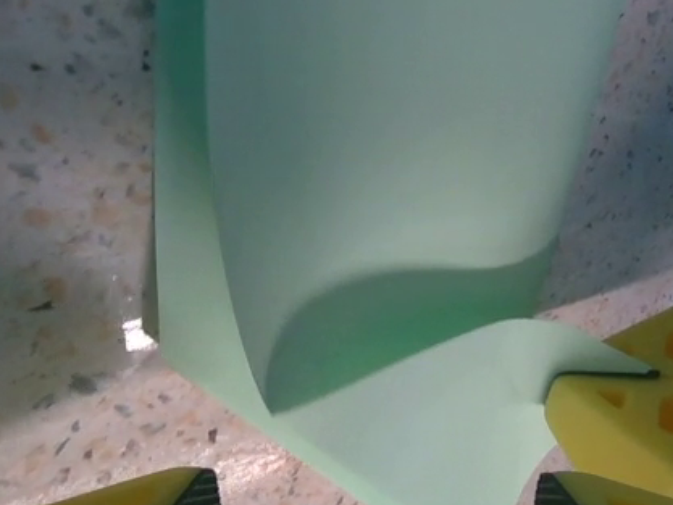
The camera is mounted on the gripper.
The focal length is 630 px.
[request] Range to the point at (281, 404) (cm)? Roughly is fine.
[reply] Somewhere near 12 centimetres.
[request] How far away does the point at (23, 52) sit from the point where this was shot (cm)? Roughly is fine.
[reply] Around 8 centimetres.
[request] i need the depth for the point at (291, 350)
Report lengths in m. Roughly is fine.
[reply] Approximately 0.12 metres.
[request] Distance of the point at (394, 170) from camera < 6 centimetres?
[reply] no
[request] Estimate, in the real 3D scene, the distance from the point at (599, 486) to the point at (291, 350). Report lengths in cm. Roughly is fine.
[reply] roughly 6 centimetres
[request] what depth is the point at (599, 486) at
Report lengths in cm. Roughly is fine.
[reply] The point at (599, 486) sits about 8 centimetres away.
